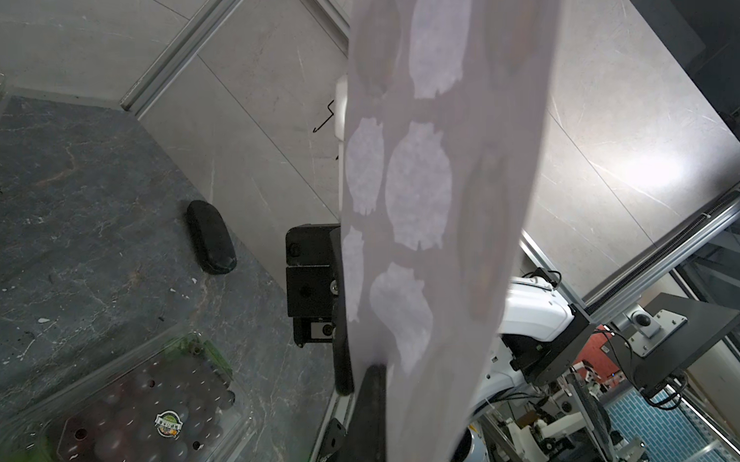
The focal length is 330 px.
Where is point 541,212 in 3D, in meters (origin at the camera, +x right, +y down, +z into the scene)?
(0.391, -0.041, 0.728)

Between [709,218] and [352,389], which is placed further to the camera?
[709,218]

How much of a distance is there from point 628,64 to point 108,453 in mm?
975

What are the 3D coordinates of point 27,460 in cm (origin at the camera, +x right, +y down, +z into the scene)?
(-26.2, 16.3, 28.4)

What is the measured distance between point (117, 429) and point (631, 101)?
0.946 metres

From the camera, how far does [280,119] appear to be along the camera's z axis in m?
0.762

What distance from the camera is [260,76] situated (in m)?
0.747

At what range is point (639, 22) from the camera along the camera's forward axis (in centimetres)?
62.4

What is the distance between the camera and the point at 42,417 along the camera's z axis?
290mm

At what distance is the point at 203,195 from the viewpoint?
811 mm

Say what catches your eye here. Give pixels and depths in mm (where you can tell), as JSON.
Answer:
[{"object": "white sticker sheet", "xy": [425, 174]}, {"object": "round sticker", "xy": [169, 422], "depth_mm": 338}]

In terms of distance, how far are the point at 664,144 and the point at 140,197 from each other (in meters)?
1.050

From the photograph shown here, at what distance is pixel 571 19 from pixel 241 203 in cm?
83.2

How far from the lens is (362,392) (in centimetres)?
8.3

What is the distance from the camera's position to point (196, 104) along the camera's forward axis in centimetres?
77.1

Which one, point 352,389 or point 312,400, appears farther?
point 312,400

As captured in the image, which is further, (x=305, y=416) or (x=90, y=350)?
(x=305, y=416)

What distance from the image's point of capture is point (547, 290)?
42.6cm
